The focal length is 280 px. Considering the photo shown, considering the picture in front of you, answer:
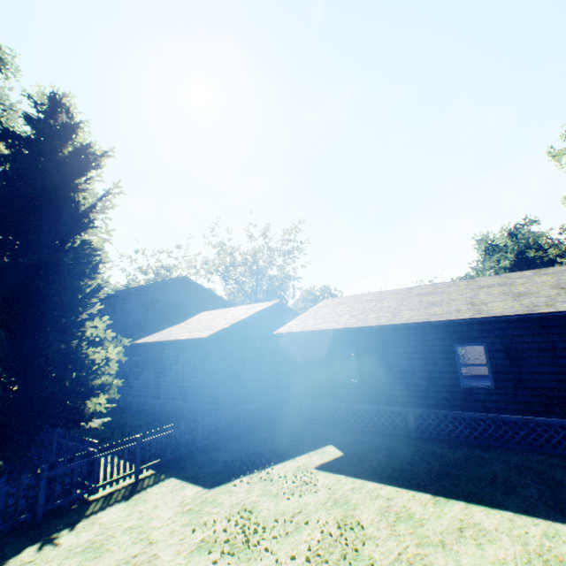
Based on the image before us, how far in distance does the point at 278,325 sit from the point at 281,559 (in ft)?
46.8

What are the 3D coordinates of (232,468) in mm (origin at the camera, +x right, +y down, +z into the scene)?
(-1701, 6199, 9469)

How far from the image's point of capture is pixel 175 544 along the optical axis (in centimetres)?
602

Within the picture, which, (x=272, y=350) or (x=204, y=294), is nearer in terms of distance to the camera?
(x=272, y=350)

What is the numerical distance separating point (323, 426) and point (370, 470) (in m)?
4.80

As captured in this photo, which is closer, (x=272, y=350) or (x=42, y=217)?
(x=42, y=217)

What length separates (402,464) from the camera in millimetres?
9023

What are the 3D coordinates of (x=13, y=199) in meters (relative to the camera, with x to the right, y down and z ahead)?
(-9.91, -3.08, 10.41)

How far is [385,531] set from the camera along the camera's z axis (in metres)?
6.04

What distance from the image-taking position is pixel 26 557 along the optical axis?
19.3 ft

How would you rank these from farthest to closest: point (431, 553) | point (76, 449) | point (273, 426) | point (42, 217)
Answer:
point (273, 426)
point (42, 217)
point (76, 449)
point (431, 553)

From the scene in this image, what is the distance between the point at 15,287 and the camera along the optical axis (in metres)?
9.61

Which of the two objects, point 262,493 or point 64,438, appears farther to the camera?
point 64,438

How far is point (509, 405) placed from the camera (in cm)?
988

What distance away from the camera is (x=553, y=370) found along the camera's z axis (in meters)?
9.39

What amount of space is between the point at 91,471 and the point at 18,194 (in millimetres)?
10081

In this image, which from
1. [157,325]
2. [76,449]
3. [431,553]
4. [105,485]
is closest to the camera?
[431,553]

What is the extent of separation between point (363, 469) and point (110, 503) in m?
7.33

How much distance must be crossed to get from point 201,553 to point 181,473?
4.09 m

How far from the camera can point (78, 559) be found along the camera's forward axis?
5.75 m

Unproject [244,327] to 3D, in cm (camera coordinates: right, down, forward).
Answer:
(-226, 262, 1659)

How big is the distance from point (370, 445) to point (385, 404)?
197 cm

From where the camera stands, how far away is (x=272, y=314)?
1914cm
